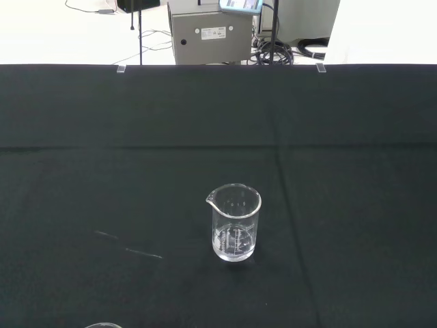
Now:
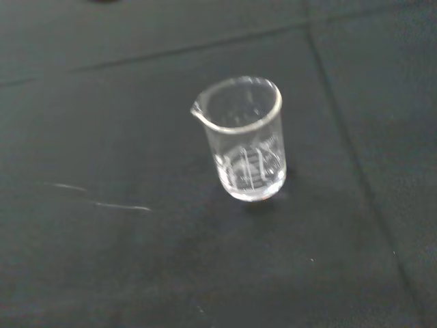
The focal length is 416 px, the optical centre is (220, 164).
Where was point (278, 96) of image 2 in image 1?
[260, 199]
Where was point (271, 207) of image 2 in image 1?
[243, 267]
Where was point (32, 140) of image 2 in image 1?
[75, 195]
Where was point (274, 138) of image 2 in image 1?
[252, 224]
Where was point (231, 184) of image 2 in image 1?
[220, 249]
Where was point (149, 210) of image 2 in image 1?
[162, 258]
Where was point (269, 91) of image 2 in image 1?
[255, 195]
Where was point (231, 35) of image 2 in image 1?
[225, 143]
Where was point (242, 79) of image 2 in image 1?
[240, 185]
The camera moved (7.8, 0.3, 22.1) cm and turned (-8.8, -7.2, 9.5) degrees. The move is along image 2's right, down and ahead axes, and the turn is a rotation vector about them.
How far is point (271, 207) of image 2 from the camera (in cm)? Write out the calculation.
In image 1: (243, 267)
Lens distortion: small
Without the rotation = (243, 267) rotated by (8.8, 7.2, -9.5) degrees = (306, 193)
Disparity in x = 306 - 271 = 35 px
Pixels from centre = 306 - 220 = 86 px
Depth = (focal length * move right - pixels from centre * move ahead) / disparity = (416 * 7.8 - 86 * 22.1) / 35 = (3244.8 - 1900.6) / 35 = 1344.2 / 35 = 38.4 cm
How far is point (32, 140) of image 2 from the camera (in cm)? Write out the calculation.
In image 1: (75, 195)
Lens distortion: small
Without the rotation = (75, 195) rotated by (8.8, 7.2, -9.5) degrees = (133, 150)
Disparity in x = 133 - 32 = 101 px
Pixels from centre = 133 - 220 = -87 px
Depth = (focal length * move right - pixels from centre * move ahead) / disparity = (416 * 7.8 - (-87) * 22.1) / 101 = (3244.8 - (-1922.7)) / 101 = 5167.5 / 101 = 51.2 cm
